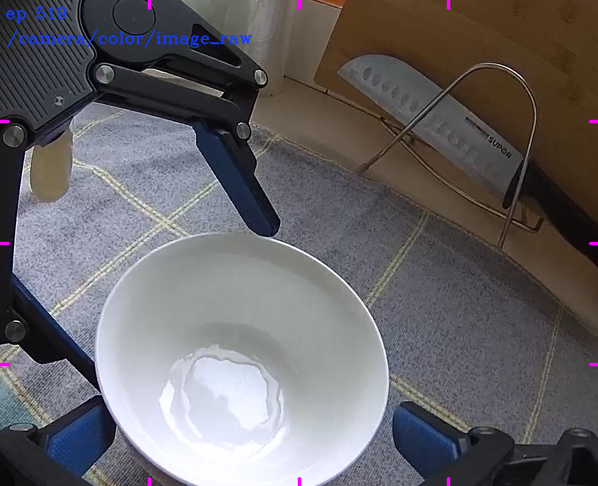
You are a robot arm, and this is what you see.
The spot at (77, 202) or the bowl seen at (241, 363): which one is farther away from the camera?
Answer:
The spot at (77, 202).
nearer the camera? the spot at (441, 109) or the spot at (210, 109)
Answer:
The spot at (210, 109).
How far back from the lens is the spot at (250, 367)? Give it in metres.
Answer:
0.166 metres.
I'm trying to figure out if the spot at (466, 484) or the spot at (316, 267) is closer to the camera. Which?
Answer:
The spot at (466, 484).
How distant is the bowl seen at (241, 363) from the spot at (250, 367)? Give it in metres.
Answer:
0.004 metres.
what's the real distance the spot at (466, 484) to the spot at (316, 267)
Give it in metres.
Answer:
0.116 metres.
